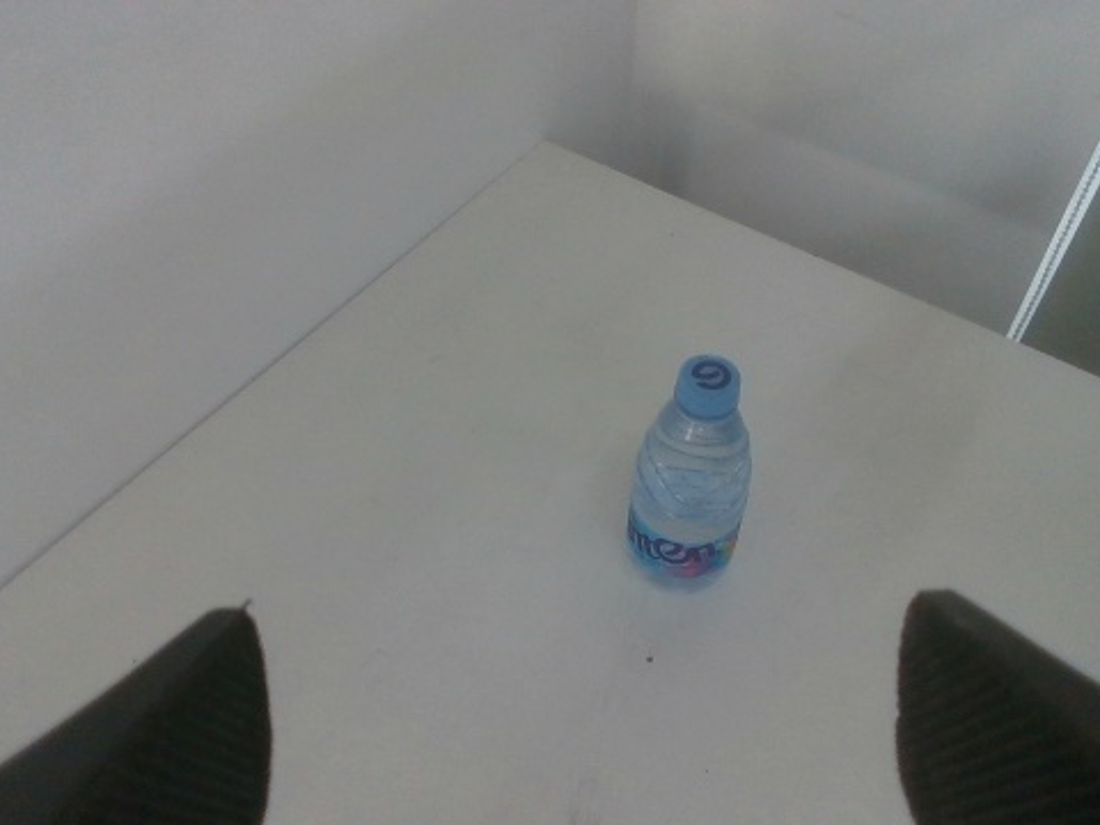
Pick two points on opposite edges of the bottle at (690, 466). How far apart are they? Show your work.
Real span ≈ 6.1 cm
Edge pixels: (637, 458), (751, 476)
Span in the image = √((751 - 637)² + (476 - 458)²) = 115 px
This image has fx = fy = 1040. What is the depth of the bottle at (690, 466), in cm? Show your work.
Depth = focal length · real span / span in the image = 1040 · 6.1 / 115 = 55.2 cm
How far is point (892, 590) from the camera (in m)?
0.619
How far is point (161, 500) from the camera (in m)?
0.678
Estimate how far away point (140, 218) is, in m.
0.574
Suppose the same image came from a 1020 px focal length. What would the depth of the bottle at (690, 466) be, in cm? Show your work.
Depth = focal length · real span / span in the image = 1020 · 6.1 / 115 = 54.1 cm
